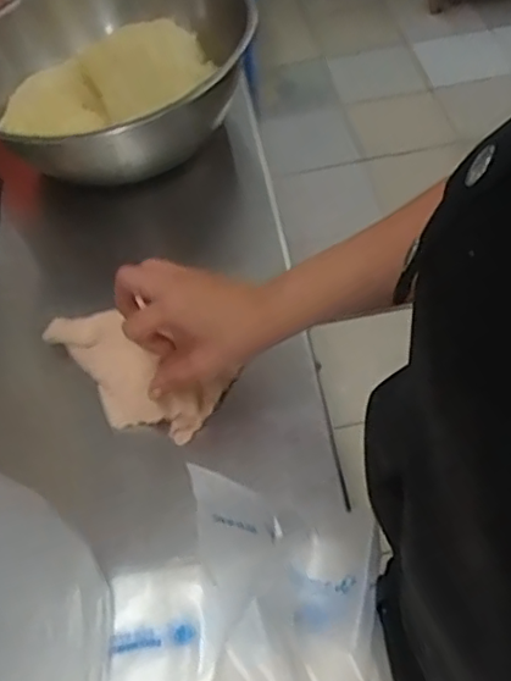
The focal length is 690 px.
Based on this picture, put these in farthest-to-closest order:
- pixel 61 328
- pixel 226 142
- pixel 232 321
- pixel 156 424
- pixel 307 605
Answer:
pixel 226 142
pixel 61 328
pixel 156 424
pixel 232 321
pixel 307 605

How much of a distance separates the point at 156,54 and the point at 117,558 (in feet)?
1.58

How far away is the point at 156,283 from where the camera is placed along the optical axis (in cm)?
51.2

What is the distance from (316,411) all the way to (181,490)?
0.422ft

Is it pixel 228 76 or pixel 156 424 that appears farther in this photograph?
pixel 228 76

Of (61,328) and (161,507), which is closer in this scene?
(161,507)

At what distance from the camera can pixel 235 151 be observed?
2.738 feet

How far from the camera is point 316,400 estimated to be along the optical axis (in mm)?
571

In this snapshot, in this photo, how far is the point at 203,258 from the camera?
899 millimetres

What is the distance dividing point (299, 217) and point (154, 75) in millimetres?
1182

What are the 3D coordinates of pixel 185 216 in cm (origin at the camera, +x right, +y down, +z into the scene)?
(-8.6, -15.0, 84.7)

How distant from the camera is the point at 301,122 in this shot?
80.14 inches

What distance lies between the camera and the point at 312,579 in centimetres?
44.9

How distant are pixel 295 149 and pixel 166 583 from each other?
1669 millimetres

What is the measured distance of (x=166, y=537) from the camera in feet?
1.64

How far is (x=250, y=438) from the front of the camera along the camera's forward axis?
1.836 feet

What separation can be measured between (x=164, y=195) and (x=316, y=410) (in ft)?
1.20

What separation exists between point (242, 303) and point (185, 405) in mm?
107

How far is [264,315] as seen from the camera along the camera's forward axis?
49.5 centimetres

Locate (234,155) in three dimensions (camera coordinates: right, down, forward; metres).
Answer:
(-0.026, -0.221, 0.837)

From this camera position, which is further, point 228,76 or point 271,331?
point 228,76

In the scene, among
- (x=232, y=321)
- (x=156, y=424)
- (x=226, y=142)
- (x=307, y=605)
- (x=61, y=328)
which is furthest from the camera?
(x=226, y=142)

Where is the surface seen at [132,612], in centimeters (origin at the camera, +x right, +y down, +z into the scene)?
(-8.4, 18.6, 45.9)
